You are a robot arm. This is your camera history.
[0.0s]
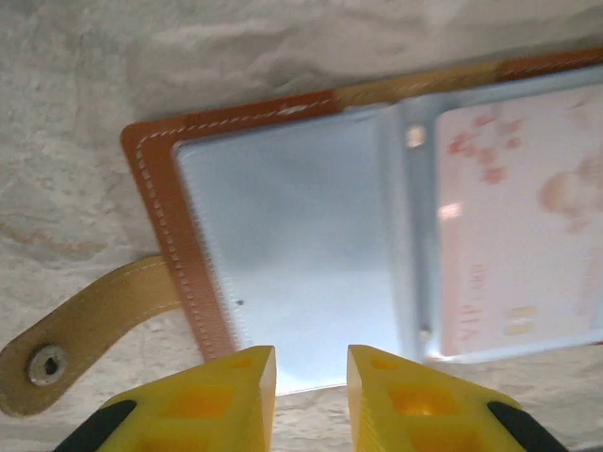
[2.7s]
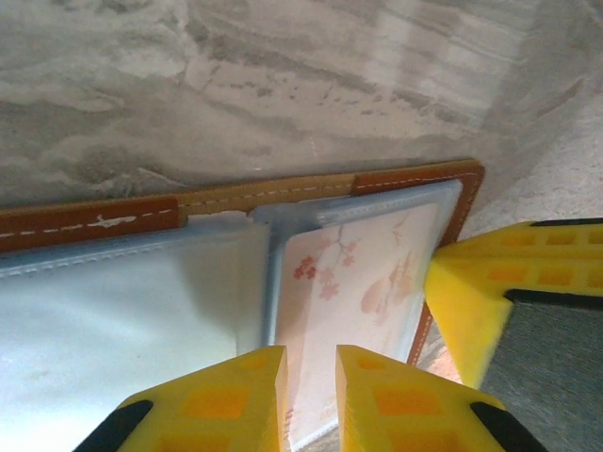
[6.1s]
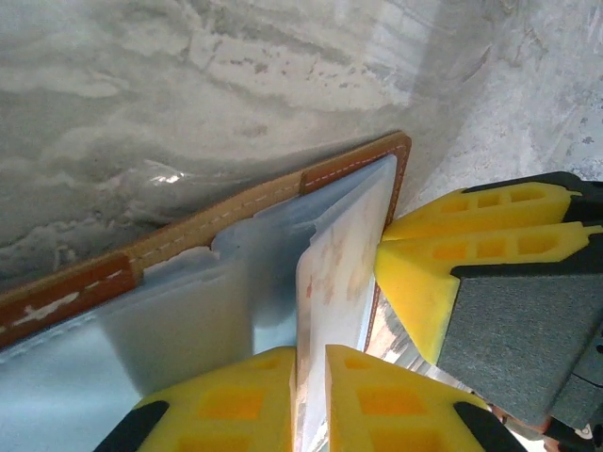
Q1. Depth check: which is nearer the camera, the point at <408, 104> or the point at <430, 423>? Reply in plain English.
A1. Of the point at <430, 423> and the point at <408, 104>, the one nearer the lens is the point at <430, 423>.

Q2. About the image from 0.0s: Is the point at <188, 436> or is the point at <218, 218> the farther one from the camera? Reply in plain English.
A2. Of the point at <188, 436> and the point at <218, 218>, the camera is farther from the point at <218, 218>.

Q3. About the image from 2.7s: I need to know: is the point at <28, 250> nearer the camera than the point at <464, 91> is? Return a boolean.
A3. True

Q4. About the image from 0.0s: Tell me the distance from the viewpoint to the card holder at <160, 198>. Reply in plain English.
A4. The distance between the camera and the card holder at <160, 198> comes out to 11.0 cm.

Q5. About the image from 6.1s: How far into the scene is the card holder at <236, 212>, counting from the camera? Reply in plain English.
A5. The card holder at <236, 212> has a depth from the camera of 7.8 cm.

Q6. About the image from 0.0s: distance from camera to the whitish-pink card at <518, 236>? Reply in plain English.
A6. The whitish-pink card at <518, 236> lies at roughly 11.1 cm from the camera.

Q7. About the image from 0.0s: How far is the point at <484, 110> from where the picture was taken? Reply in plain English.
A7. The z-distance from the camera to the point at <484, 110> is 9.5 cm.

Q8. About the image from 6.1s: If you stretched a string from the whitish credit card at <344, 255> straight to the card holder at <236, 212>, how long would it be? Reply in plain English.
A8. The whitish credit card at <344, 255> and the card holder at <236, 212> are 3.8 cm apart.

